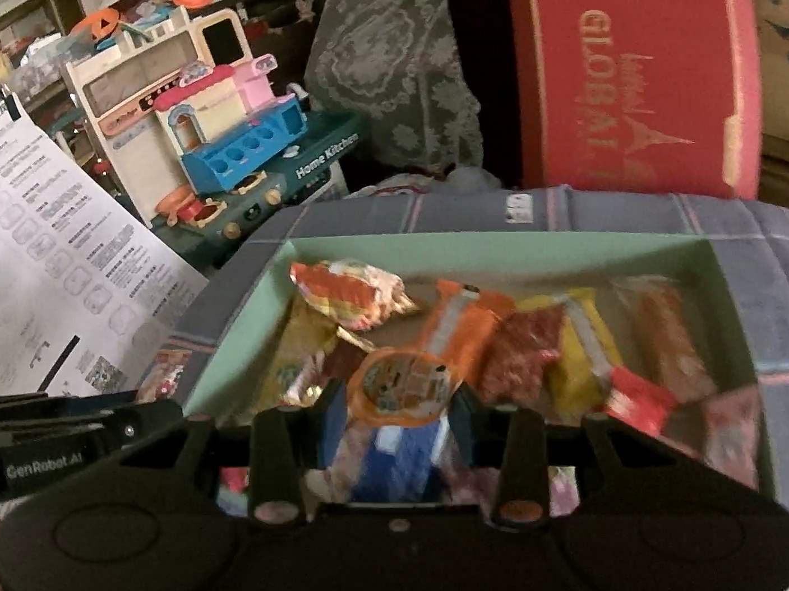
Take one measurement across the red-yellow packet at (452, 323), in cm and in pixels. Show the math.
Actual size ≈ 5.0 cm
Opposite edges: (430, 313), (489, 341)
Apparent size = √((489 - 430)² + (341 - 313)²) = 65 px
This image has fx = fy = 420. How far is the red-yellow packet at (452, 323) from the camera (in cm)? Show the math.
Distance = focal length · actual size / apparent size = 420 · 5.0 / 65 = 32.3 cm
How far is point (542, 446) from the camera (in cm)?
7.4
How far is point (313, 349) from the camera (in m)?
0.34
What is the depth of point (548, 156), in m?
0.51
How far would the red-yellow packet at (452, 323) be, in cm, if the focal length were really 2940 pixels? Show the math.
Distance = focal length · actual size / apparent size = 2940 · 5.0 / 65 = 226.2 cm
